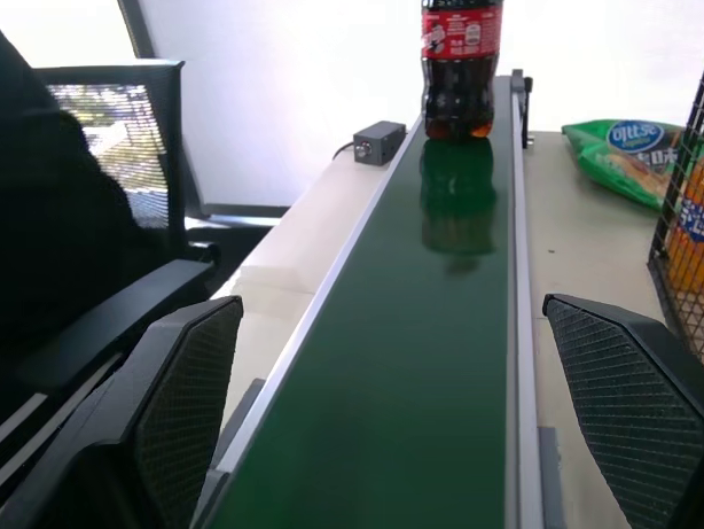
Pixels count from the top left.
I'd like the distance from the camera to the belt seen at (446, 367). Use m. Answer in JSON.
=> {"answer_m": 0.165}
Which is farther out, pixel (445, 29) or pixel (575, 181)? Answer in JSON.
=> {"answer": "pixel (575, 181)"}
Do you think pixel (288, 103) or the bottle seen at (458, 61) is closer to the camera? Answer in JSON.
=> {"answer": "bottle seen at (458, 61)"}
Find which of pixel (302, 205) and pixel (295, 71) lies farther from the camera. Answer in JSON.
=> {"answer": "pixel (295, 71)"}
How far off is pixel (249, 421) from whoever took this picture in m? Answer in JSON.
=> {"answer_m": 0.154}
